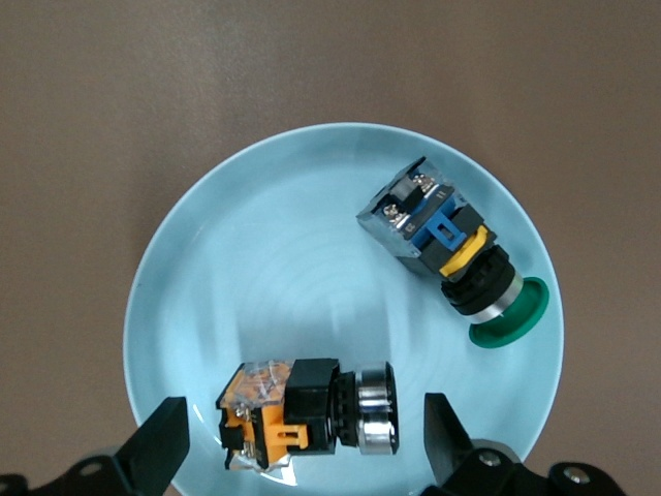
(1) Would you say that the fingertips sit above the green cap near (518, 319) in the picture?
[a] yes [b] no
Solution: b
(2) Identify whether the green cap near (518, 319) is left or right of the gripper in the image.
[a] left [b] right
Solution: b
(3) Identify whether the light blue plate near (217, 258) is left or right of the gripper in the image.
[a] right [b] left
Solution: b
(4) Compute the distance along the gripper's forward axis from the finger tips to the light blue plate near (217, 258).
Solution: 17 mm
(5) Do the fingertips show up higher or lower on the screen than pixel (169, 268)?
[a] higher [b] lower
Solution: b
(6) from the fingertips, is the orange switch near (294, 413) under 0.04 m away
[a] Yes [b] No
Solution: a
